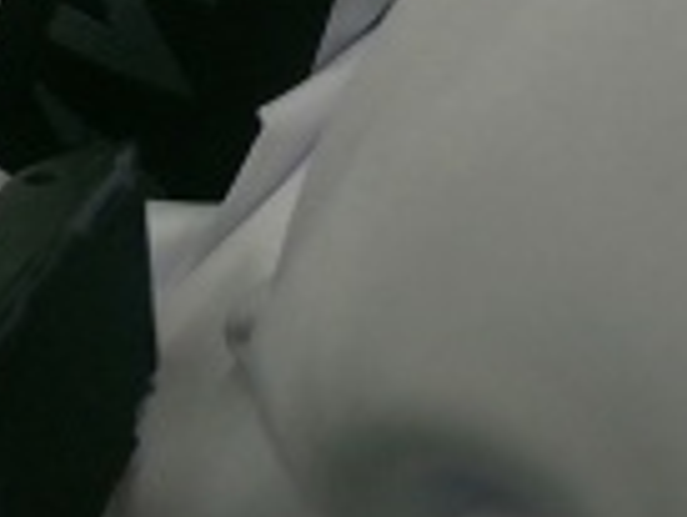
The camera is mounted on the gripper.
Prompt: I'd like the distance from the camera to the point at x=243, y=12. Measure in centimeters. A rough figure will do.
Response: 12 centimetres.

Prompt: Compute the norm of the vector from the point at x=112, y=17 to the point at x=609, y=409. Measure in centimeters. A rough figure will do.
Response: 8 centimetres.

Prompt: Quick one: the point at x=27, y=127 or the point at x=609, y=409, which is farther out from the camera?
Response: The point at x=27, y=127.

